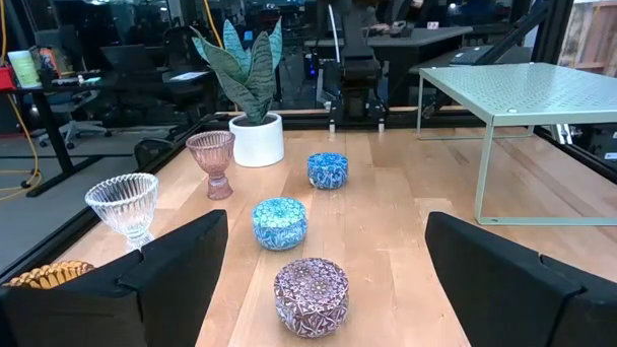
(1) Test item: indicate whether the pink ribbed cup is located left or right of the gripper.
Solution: Left
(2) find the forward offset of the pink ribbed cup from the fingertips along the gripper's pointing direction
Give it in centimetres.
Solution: 37.3 cm
